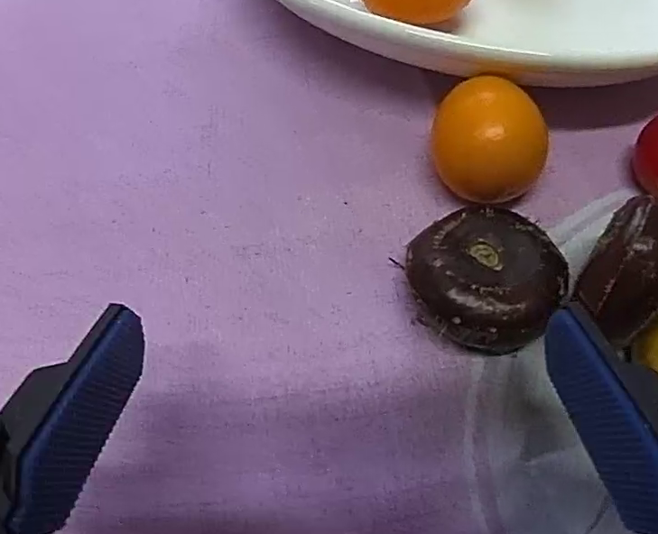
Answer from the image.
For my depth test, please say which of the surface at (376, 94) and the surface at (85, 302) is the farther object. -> The surface at (376, 94) sits farther back.
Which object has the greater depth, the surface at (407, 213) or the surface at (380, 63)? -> The surface at (380, 63) is farther.
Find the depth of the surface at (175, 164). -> 17.7 centimetres from the camera.
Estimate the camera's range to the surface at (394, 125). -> 18.1 centimetres from the camera.
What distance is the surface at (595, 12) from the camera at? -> It's roughly 19.9 centimetres from the lens.
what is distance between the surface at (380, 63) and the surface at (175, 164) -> It's about 8.4 centimetres.
